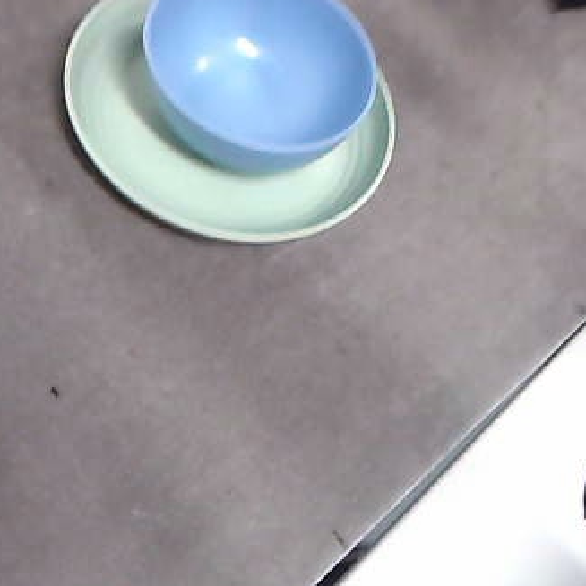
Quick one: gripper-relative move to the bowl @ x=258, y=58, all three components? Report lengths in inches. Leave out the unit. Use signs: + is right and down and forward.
[-0.8, -1.0, +17.1]
